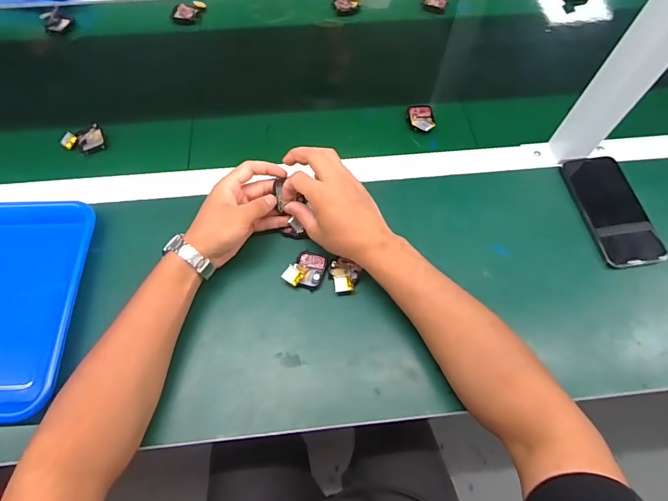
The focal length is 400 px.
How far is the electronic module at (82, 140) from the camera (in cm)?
56.1
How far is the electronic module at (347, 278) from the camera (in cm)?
47.1
